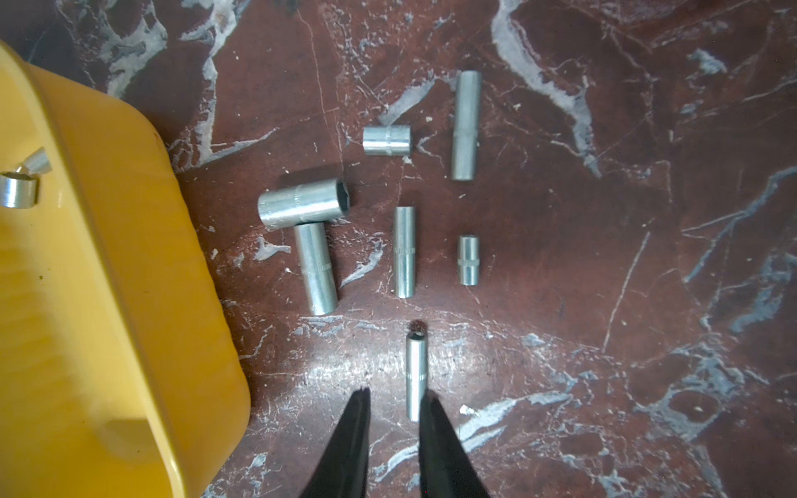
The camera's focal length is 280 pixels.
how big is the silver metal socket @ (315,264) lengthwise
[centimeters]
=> 4.8 centimetres.
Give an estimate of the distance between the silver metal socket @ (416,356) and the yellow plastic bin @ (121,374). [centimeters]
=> 22.2 centimetres.
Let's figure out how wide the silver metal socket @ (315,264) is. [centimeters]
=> 1.7 centimetres.
